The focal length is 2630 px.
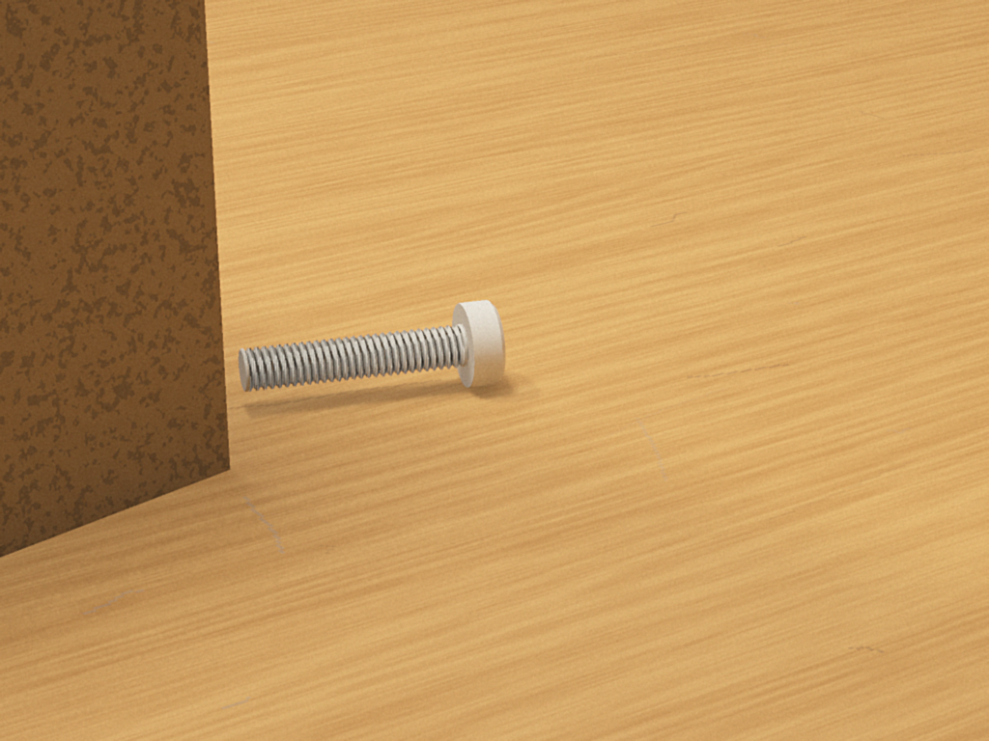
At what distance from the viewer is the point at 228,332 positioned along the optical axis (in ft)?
1.641

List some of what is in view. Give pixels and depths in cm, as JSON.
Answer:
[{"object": "bolt", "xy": [387, 353], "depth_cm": 46.4}]

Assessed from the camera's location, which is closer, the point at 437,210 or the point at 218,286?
the point at 218,286

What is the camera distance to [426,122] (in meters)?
0.635

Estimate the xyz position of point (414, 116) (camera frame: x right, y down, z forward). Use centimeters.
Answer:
(-1.9, -6.2, 64.0)

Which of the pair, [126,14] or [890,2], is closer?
[126,14]

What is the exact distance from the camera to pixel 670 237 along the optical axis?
1.804 ft

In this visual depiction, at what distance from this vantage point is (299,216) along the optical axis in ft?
1.860

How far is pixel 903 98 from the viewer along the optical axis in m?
0.649

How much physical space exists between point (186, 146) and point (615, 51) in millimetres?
298

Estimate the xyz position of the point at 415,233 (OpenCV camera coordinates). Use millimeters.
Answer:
(-17, -29, 555)

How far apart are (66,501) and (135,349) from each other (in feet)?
0.086

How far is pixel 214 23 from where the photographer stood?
2.402ft

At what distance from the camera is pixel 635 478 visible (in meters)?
0.433

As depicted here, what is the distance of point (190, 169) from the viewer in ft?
1.365

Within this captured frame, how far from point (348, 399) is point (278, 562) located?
0.221 ft

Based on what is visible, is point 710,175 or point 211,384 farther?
point 710,175

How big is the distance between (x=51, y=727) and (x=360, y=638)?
0.048 meters
